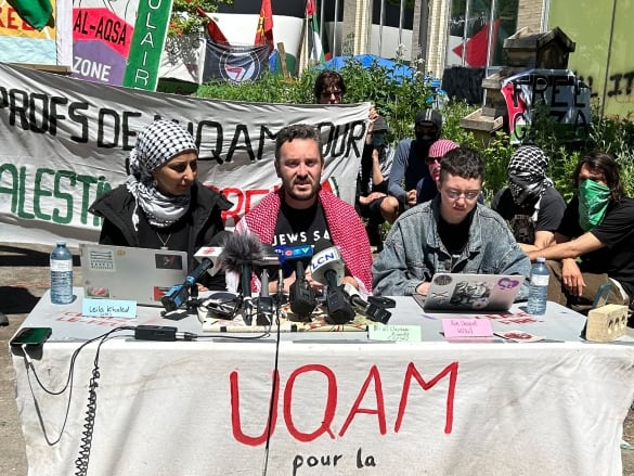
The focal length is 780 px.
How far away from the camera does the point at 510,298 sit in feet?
11.2

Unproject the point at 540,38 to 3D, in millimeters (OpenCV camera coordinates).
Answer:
(2312, -2066, 8173)

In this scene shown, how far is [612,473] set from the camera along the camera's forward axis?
3.20 metres

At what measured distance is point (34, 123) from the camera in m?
5.81

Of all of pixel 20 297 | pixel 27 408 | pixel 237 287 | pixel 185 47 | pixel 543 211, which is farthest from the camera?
pixel 185 47

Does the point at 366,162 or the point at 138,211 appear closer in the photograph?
the point at 138,211

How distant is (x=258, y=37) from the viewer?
27386 mm

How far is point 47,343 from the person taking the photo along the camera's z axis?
9.18 ft

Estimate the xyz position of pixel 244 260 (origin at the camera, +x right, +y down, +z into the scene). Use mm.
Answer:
(-298, 93, 3209)

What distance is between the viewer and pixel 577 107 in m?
8.35

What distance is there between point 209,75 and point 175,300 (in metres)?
23.4

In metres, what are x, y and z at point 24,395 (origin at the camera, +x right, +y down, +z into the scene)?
(-1.06, 0.57, 2.82)

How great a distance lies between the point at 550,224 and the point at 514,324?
7.45 ft

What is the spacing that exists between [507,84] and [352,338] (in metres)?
5.84

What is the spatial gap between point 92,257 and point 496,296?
1.69 m

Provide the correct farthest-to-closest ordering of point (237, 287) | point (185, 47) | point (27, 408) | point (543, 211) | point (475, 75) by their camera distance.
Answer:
point (185, 47)
point (475, 75)
point (543, 211)
point (237, 287)
point (27, 408)

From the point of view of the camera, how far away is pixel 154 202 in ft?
12.1

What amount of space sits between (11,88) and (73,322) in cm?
323

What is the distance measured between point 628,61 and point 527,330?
9.62 meters

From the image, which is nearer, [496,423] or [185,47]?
[496,423]

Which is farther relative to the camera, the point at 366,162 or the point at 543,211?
the point at 366,162

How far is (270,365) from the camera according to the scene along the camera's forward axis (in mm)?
2874

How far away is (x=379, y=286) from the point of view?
3821 mm
